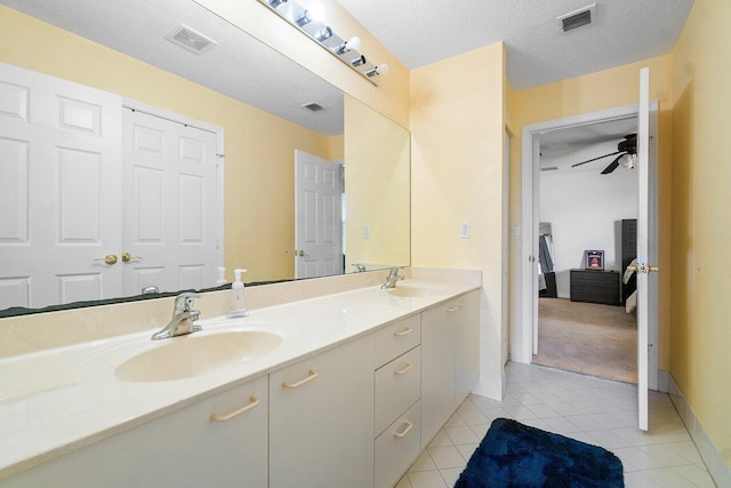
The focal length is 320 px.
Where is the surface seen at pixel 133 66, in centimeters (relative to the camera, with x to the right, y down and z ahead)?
(-74, -56, 100)

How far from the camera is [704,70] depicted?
1.59 m

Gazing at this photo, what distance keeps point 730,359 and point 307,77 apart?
2.21m

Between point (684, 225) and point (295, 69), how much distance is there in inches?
95.4

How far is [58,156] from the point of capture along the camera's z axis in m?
0.84

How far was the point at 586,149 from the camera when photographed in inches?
169

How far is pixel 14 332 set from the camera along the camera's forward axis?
784mm

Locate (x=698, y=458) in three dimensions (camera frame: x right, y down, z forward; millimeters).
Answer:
(1608, 1037, 1526)

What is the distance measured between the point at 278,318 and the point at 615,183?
630 cm

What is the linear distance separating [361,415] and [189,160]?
1078mm

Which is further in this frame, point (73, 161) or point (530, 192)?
point (530, 192)

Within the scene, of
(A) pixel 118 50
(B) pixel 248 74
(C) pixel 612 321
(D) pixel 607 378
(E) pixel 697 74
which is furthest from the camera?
(C) pixel 612 321

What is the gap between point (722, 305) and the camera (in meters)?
1.34

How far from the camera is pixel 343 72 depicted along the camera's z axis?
6.09 feet

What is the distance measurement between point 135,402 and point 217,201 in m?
0.82

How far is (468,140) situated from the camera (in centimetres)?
224

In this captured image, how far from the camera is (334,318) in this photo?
124 cm

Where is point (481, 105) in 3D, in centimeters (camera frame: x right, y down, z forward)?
(80, -96, 219)

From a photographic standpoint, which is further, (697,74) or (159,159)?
(697,74)

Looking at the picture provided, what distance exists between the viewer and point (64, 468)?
47 centimetres

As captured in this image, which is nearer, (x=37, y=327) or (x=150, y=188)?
(x=37, y=327)

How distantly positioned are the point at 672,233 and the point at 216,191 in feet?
9.56

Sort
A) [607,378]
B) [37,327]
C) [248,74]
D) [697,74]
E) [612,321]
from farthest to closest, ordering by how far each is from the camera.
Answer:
1. [612,321]
2. [607,378]
3. [697,74]
4. [248,74]
5. [37,327]
